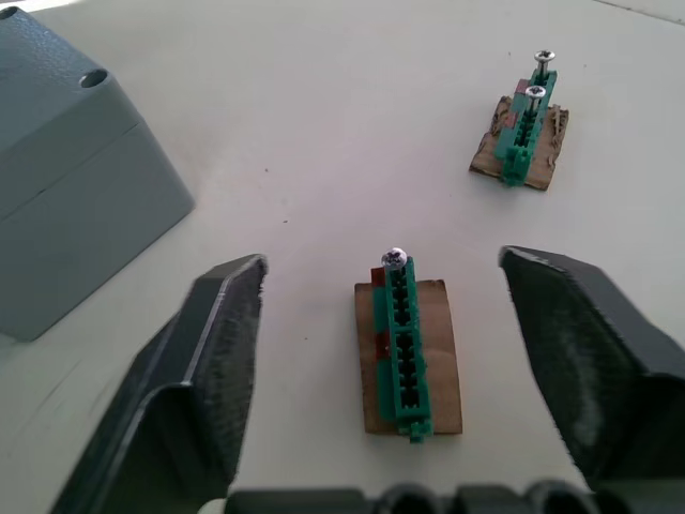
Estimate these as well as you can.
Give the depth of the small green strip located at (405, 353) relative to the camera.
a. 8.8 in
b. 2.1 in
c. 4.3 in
c. 4.3 in
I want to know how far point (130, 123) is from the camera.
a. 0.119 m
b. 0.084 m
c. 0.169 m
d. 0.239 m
a. 0.119 m
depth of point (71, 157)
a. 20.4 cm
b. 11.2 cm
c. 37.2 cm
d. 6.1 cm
b. 11.2 cm
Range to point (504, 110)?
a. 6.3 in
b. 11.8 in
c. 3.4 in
a. 6.3 in
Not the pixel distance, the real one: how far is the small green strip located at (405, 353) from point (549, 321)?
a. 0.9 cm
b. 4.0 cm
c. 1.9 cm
b. 4.0 cm
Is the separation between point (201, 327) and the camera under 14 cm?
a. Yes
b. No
a. Yes
